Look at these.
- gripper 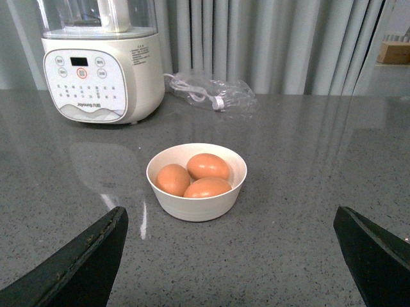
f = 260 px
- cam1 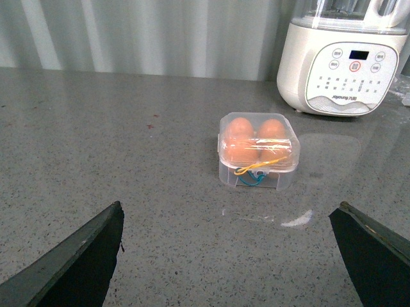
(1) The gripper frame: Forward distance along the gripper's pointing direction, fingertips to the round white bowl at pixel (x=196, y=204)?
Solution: ~12.6 centimetres
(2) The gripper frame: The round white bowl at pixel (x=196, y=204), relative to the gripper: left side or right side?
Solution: left
